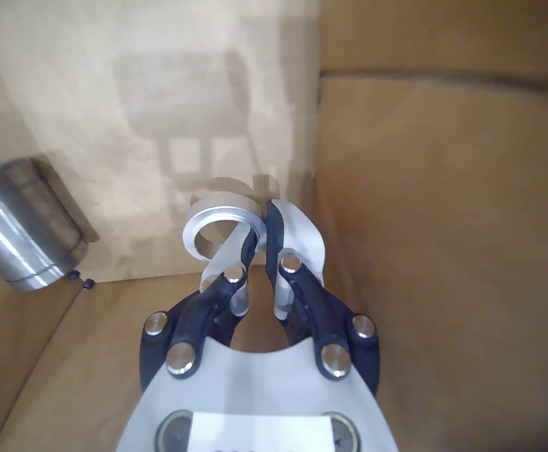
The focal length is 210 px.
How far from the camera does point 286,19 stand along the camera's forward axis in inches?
3.66

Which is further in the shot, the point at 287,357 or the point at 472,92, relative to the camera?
the point at 287,357

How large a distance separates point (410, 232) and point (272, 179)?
0.098 meters

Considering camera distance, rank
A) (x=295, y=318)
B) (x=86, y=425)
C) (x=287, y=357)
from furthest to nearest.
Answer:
(x=86, y=425) > (x=295, y=318) > (x=287, y=357)

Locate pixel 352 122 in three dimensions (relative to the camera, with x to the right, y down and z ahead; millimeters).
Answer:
(35, -40, 81)

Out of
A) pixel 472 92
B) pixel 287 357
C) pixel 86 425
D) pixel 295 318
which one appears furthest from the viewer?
pixel 86 425

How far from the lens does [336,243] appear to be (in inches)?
4.65

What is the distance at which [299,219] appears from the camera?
4.19 inches

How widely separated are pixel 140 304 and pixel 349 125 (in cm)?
19.9

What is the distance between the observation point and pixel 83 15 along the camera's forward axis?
0.274 ft

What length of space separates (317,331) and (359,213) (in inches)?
1.96

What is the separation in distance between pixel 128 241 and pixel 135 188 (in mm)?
51

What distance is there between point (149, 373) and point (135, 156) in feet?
0.387

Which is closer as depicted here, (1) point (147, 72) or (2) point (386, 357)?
(2) point (386, 357)

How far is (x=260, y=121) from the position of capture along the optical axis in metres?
0.120

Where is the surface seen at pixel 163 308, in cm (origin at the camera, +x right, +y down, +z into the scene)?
(-8.4, 7.3, 16.7)

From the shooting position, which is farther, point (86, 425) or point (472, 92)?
point (86, 425)

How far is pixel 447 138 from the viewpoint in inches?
1.62

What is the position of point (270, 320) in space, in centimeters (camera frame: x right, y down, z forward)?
(0.3, 7.5, 15.3)

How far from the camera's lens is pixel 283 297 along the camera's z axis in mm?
89

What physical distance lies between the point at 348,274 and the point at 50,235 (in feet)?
0.578

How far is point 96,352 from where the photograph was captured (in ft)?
0.466

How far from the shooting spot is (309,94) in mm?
113
